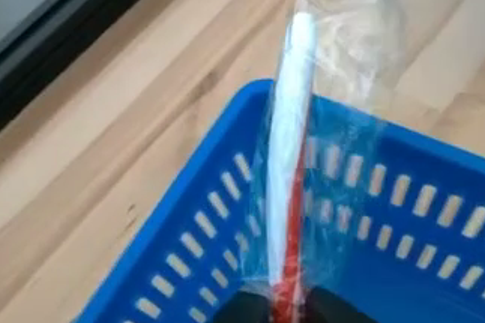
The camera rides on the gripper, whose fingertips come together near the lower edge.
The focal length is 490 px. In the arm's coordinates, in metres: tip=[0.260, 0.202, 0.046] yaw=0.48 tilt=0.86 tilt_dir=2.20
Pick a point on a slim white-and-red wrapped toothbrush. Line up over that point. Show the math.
Slim white-and-red wrapped toothbrush: pixel (286, 236)
Going straight down, the gripper lands at: (286, 311)
Gap right in the image ≈ 0.002 m
Gap up in the image ≈ 0.014 m
Image right, in the arm's axes = (cos(yaw), sin(yaw)) = (cos(0.48), sin(0.48)) = (0.887, 0.462)
Image up, in the arm's axes = (-sin(yaw), cos(yaw)) = (-0.462, 0.887)
Move = gap right × image right + gap up × image up = 0.002 × (0.887, 0.462) + 0.014 × (-0.462, 0.887) = (-0.005, 0.013) m
Target = tip + move = (0.260, 0.202) + (-0.005, 0.013) = (0.255, 0.215) m
Length of the move = √((-0.005)² + 0.013²) = 0.014 m
Already lined up (within 0.02 m)? 0.014 < 0.02, so yes
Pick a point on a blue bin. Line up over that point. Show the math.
Blue bin: pixel (479, 275)
Going straight down, the gripper lands at: (286, 311)
Gap right in the image ≈ 0.054 m
Gap up in the image ≈ 0.019 m
Image right, in the arm's axes = (cos(yaw), sin(yaw)) = (cos(0.48), sin(0.48)) = (0.887, 0.462)
Image up, in the arm's axes = (-sin(yaw), cos(yaw)) = (-0.462, 0.887)
Move = gap right × image right + gap up × image up = 0.054 × (0.887, 0.462) + 0.019 × (-0.462, 0.887) = (0.039, 0.042) m
Target = tip + move = (0.260, 0.202) + (0.039, 0.042) = (0.299, 0.244) m
Length of the move = √(0.039² + 0.042²) = 0.057 m
Already lined up (within 0.02 m)? 0.057 ≥ 0.02, so no
